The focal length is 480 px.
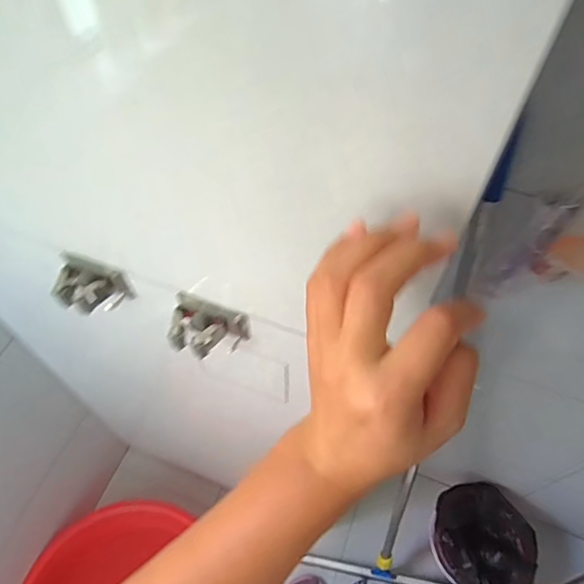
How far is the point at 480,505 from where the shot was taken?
128.7 cm

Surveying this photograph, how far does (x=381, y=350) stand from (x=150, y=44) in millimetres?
1074

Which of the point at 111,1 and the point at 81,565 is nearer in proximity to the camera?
the point at 111,1

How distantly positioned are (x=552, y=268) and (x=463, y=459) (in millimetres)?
963

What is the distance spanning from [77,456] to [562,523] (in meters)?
1.363

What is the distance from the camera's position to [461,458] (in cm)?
136.2

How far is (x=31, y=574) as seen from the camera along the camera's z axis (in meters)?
1.195

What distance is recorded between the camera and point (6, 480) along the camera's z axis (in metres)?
1.014

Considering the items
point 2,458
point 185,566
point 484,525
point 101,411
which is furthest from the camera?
point 101,411

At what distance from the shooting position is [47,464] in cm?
111.7

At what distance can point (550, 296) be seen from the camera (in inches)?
40.01

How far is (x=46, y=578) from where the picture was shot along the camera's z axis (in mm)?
1240

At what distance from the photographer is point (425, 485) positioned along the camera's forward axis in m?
1.482

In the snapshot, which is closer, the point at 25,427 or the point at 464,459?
the point at 25,427

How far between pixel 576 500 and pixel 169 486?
1.196 metres

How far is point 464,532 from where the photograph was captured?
4.172 feet

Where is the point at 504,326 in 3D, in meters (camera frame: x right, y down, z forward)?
(0.498, 0.081, 1.123)

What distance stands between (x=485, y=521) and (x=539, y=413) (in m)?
0.353

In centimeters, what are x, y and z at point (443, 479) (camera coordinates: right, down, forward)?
(45.1, 56.0, 142.7)

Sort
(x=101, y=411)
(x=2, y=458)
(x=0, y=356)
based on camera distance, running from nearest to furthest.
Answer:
(x=0, y=356), (x=2, y=458), (x=101, y=411)

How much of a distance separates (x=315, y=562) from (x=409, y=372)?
132.7 centimetres

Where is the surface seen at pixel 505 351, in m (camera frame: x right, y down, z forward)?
(0.510, 0.143, 1.146)

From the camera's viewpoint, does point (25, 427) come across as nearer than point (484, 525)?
Yes
